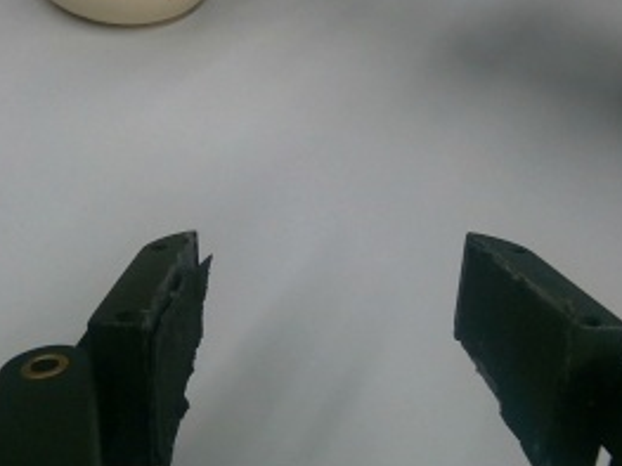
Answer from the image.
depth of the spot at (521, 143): 286 mm
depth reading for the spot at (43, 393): 60 mm
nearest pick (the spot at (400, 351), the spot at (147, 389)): the spot at (147, 389)
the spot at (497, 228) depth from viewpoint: 247 mm
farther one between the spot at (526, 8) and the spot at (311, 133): the spot at (526, 8)
